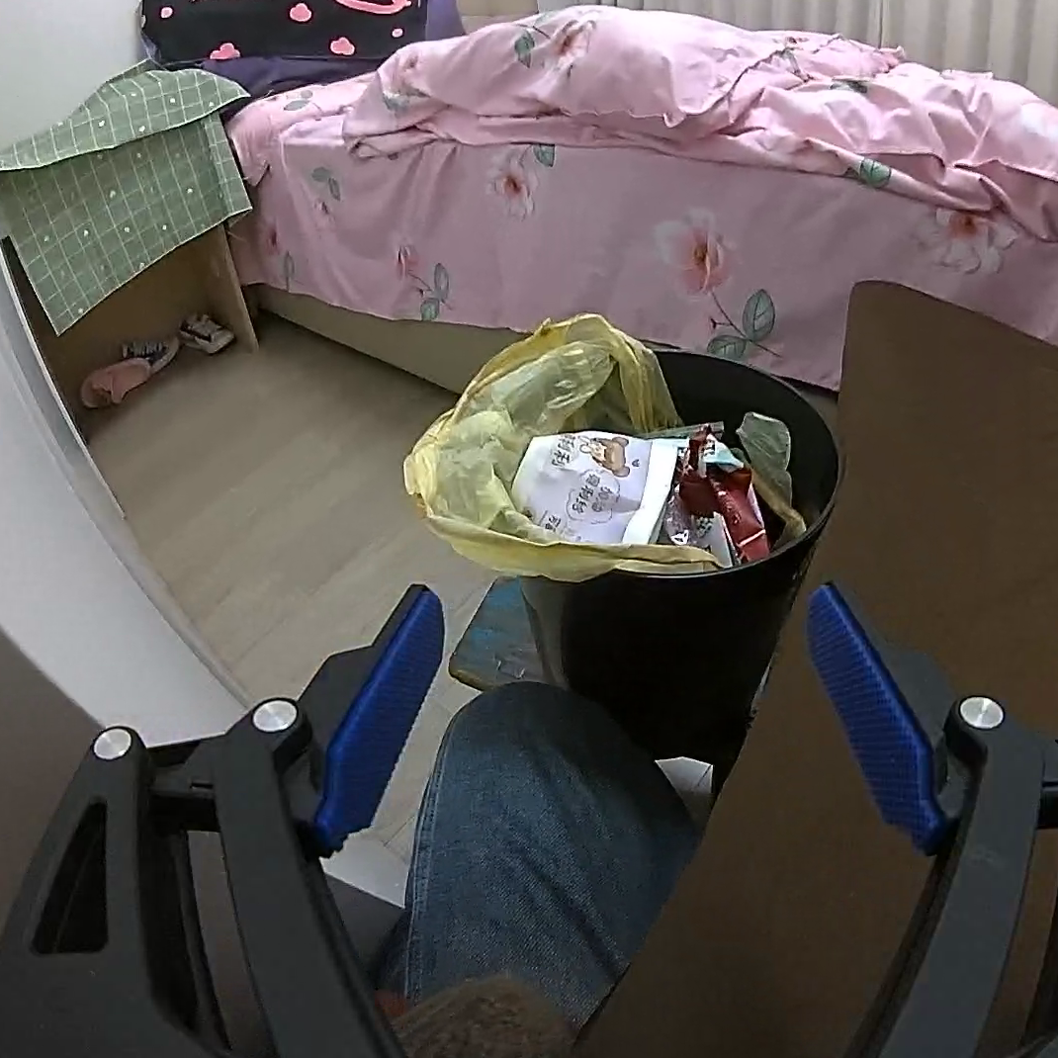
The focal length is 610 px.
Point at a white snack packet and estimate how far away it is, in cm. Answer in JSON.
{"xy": [592, 493], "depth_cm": 34.1}
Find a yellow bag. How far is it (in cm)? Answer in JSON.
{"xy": [470, 464], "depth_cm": 33.4}
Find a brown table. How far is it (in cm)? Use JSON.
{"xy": [1023, 525], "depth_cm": 28.2}
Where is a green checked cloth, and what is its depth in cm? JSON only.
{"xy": [125, 199], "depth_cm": 94.5}
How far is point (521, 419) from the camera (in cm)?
38.9
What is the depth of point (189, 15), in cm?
101.8
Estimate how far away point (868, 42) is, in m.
1.788
